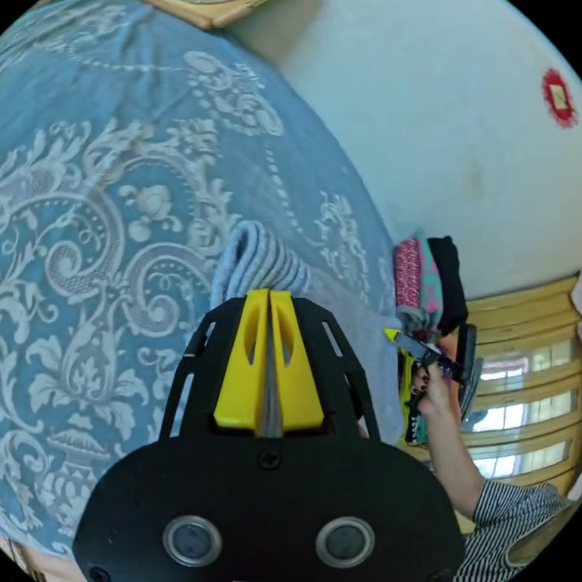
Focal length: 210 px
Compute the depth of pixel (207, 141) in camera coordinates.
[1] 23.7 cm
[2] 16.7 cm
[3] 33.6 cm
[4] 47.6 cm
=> 1
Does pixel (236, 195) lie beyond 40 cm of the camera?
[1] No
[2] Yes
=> 1
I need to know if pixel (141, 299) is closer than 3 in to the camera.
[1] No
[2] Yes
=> 1
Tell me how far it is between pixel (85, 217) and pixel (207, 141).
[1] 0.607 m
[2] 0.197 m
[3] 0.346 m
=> 2
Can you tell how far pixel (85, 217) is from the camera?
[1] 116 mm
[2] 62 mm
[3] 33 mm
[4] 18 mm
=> 1
